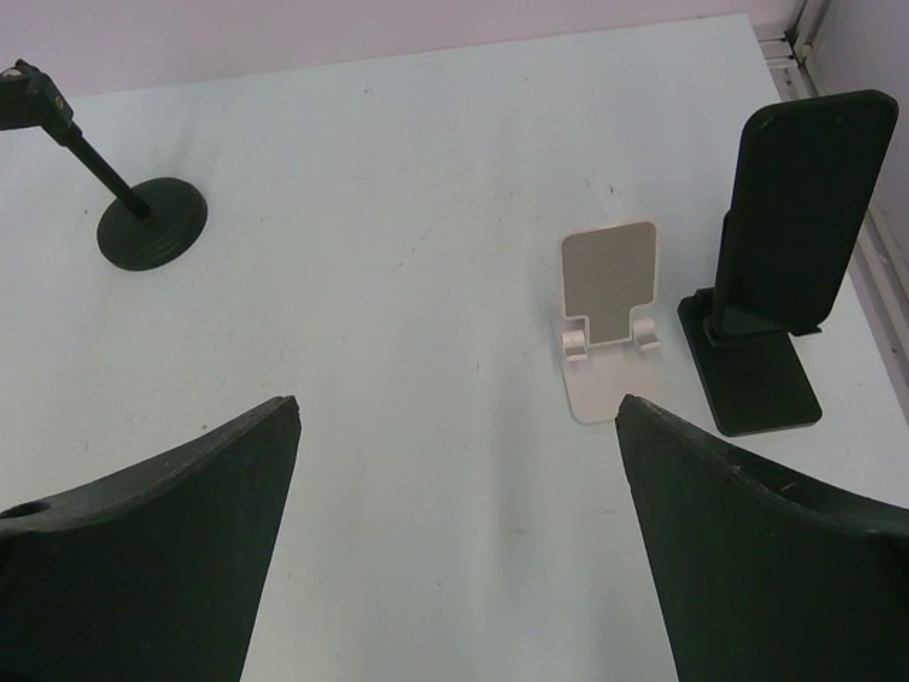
- Guess the length of the phone seen at (813, 152). I need it in inches. Don't use digits.
- Six inches.
- How far off is the white stand seen at (611, 341) from whoever took this picture? I need it in inches. Don't use digits.
- Sixteen inches.
- So how far is the white stand seen at (611, 341) from the clamp stand seen at (156, 219)? I need it in inches. Don't use digits.
- Eighteen inches.
- Would a ruler show the white stand seen at (611, 341) as wider than 1.9 inches? Return a boolean.
- True
